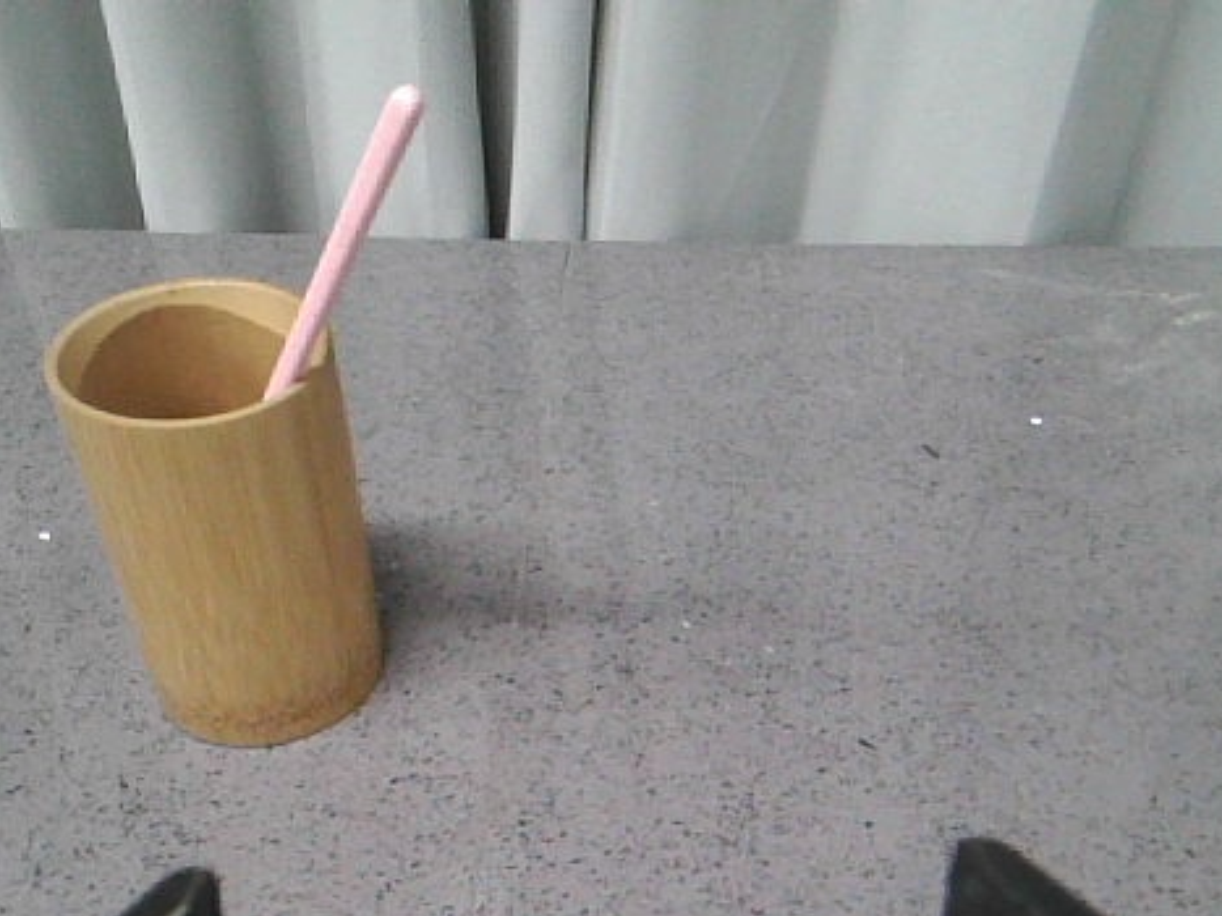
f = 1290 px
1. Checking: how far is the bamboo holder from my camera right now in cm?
35.2 cm
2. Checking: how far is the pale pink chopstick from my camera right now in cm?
28.7 cm
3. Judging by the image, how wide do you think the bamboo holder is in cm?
7.6 cm
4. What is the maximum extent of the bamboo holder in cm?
14.7 cm
